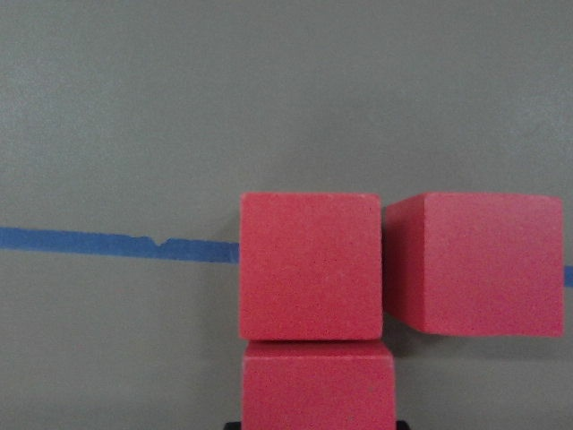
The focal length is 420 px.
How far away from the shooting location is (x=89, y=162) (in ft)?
0.626

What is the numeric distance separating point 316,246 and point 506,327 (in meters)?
0.069

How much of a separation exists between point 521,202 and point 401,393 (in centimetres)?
10.1

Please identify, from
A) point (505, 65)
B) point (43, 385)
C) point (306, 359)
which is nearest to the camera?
point (306, 359)

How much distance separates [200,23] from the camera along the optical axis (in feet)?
0.652

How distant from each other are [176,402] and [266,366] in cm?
7.4

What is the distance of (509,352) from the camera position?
192 mm

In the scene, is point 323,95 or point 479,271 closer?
point 479,271

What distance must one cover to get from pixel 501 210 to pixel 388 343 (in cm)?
8.1

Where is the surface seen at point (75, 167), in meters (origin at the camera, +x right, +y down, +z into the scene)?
(-0.097, -0.023, 0.191)

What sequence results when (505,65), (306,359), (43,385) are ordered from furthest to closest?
1. (505,65)
2. (43,385)
3. (306,359)

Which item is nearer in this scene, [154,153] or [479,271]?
[479,271]

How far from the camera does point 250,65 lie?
19.8 cm

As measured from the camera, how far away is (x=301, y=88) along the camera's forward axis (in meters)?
0.199

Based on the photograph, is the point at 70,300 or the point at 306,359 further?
the point at 70,300

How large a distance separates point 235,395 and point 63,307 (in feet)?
0.283

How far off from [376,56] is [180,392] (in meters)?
0.181

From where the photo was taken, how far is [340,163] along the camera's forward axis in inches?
7.73

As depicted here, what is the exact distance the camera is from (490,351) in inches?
7.56

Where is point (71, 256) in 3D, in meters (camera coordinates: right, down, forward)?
(-0.097, 0.018, 0.187)

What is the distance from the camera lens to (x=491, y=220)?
0.143m

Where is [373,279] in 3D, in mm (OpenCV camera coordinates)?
(30, 22, 144)

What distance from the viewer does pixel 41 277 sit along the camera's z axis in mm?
186
